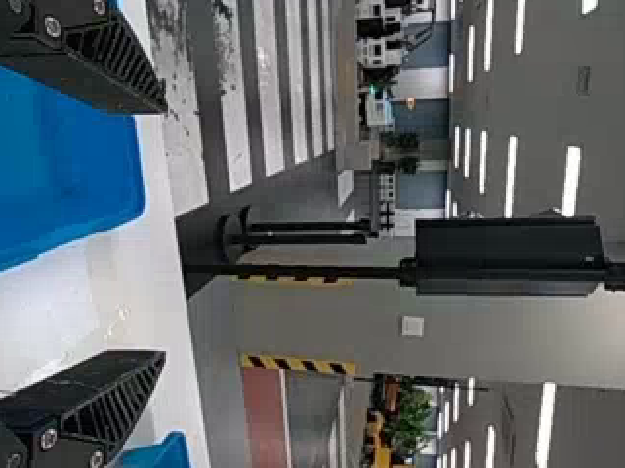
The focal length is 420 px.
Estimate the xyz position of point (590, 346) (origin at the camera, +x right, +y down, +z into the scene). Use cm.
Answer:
(159.1, 64.3, 237.6)

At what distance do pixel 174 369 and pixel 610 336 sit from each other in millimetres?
2535

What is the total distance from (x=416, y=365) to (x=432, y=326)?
28.5 cm

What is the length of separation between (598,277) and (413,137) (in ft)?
38.604

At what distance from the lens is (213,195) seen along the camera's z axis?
8.351 ft

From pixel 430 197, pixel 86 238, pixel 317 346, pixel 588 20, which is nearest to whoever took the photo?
pixel 86 238

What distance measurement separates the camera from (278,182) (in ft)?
12.428

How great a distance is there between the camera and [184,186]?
220.8cm

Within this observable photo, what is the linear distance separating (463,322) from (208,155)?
1.806 meters

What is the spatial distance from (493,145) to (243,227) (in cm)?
572.3

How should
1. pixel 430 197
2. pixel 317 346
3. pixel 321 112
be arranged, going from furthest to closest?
1. pixel 430 197
2. pixel 321 112
3. pixel 317 346

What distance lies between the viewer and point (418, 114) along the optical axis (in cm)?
1251.7

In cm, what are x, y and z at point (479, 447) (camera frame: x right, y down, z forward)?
(295.2, 379.0, 739.8)

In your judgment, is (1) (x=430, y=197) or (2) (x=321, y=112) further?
(1) (x=430, y=197)

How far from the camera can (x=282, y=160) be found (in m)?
3.864

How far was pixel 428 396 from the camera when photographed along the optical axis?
10521 mm

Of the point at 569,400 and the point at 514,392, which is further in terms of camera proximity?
the point at 514,392

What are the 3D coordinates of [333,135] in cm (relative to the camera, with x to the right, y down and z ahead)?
(30.9, -149.4, 637.8)

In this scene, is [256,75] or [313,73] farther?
[313,73]

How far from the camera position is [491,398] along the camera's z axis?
22.059 ft

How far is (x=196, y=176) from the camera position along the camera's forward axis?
7.641ft

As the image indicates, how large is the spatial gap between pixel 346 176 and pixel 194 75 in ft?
18.351

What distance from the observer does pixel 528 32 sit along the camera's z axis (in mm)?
5455
